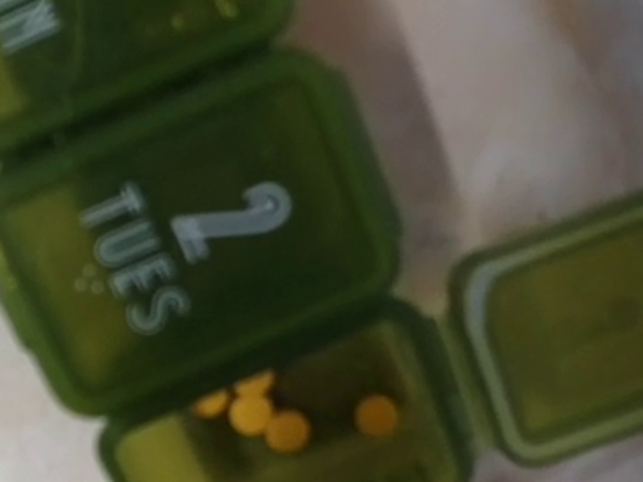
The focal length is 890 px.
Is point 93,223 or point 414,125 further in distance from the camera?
point 414,125

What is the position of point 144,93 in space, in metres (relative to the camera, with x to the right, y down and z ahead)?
(-0.017, -0.015, 0.086)

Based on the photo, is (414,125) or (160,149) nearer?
(160,149)

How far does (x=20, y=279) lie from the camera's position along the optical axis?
8.7 cm

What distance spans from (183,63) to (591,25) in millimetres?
60

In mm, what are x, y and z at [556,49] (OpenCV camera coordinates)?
(31, -25, 117)

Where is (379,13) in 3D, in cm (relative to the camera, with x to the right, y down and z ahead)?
(0.7, -2.9, 11.2)

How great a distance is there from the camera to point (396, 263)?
9.3 cm

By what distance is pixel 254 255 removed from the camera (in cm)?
9.0

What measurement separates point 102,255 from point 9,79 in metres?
0.020

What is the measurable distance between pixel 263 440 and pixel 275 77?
0.129 ft

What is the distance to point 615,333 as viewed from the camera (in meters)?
0.102

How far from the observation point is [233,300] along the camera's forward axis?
9.1 centimetres

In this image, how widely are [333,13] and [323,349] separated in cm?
4.3

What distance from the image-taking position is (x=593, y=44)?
11.7cm

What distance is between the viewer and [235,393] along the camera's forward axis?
0.095 meters

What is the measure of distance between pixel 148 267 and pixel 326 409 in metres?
0.025

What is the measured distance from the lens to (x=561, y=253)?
0.098 m

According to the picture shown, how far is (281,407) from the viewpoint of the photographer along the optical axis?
96 millimetres

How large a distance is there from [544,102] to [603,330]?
33 mm

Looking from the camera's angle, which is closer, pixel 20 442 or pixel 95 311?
pixel 95 311
